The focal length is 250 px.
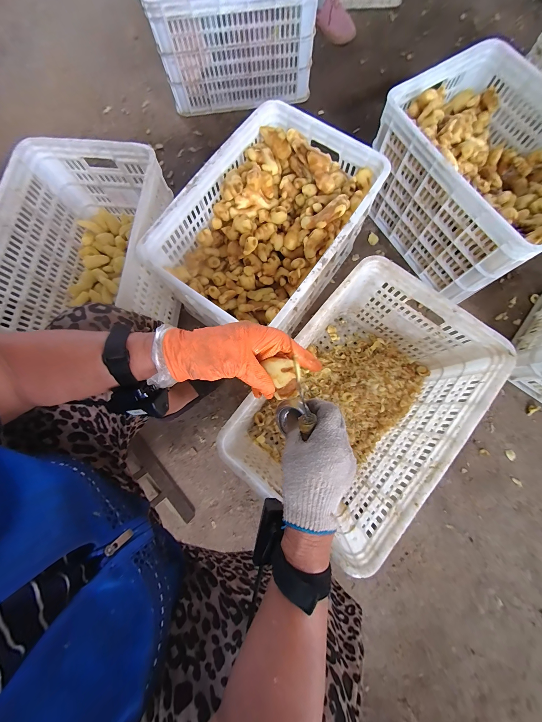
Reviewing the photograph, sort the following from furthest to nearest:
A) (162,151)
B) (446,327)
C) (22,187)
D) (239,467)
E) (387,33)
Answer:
(387,33) > (162,151) > (22,187) > (446,327) > (239,467)

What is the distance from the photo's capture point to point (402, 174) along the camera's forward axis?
27.05 inches

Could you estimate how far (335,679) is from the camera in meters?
0.275

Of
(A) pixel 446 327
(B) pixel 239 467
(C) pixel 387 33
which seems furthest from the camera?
(C) pixel 387 33

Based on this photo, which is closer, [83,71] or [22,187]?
[22,187]

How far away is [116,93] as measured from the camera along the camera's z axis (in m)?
1.008

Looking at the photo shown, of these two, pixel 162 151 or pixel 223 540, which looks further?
pixel 162 151

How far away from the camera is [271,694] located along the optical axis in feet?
0.693

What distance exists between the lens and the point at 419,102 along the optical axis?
2.081 ft

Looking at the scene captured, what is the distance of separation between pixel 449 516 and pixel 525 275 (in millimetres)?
803

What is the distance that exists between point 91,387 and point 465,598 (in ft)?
3.239

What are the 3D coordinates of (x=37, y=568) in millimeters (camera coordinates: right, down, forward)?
(-151, 135, 162)

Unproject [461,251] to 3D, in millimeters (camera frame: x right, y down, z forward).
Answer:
(502, -287, 655)

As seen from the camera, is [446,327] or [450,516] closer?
[446,327]

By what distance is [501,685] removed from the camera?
0.616 metres

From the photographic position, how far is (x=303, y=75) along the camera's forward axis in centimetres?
91.7

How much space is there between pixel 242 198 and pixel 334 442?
62.7 centimetres

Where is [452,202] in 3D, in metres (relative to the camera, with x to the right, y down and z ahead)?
(0.444, -0.386, 0.609)

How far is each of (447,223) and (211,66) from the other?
0.967 metres

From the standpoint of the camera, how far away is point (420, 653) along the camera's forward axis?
64.5 cm

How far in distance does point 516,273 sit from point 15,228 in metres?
1.461

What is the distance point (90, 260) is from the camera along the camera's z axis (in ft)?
2.628

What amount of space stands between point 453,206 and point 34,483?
0.900 meters
